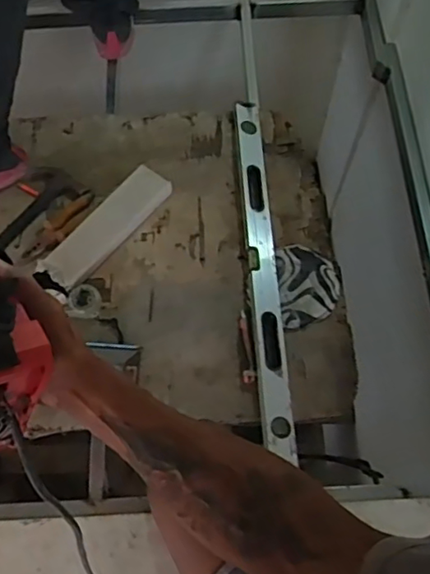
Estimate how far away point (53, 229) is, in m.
1.176
